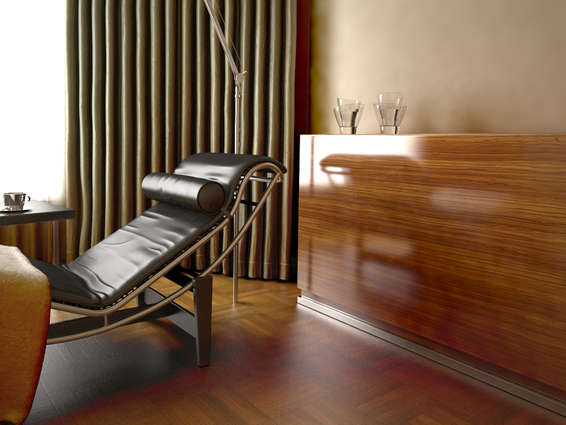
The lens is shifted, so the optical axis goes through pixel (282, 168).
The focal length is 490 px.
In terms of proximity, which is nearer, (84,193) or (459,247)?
(459,247)

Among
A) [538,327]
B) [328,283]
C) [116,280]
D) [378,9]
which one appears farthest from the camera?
[378,9]

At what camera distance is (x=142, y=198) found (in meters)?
3.10

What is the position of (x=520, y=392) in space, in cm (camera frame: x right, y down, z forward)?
(81, 76, 166)

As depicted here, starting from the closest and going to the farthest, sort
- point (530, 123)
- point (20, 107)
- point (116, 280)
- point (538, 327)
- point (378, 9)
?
point (538, 327)
point (116, 280)
point (530, 123)
point (378, 9)
point (20, 107)

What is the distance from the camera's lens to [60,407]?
5.10 feet

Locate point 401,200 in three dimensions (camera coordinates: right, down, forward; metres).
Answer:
(0.49, 0.13, 2.03)

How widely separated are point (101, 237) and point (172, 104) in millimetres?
979

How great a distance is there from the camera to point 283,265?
2965 millimetres

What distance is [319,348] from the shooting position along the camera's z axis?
2.04 meters

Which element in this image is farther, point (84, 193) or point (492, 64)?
point (84, 193)

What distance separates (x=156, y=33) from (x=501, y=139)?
2198mm

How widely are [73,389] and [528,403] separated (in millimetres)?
1533

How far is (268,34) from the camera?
3043mm

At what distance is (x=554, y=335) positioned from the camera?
1.56 metres

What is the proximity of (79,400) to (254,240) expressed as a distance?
59.8 inches

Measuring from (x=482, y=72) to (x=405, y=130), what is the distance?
1.61 ft

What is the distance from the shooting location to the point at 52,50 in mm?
3171

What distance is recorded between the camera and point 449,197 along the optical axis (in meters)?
1.85

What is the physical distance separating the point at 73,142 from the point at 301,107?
4.92ft

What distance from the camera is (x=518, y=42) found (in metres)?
2.08

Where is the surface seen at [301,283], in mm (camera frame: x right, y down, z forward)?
(97, 601, 2564)

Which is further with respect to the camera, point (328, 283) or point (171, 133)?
point (171, 133)
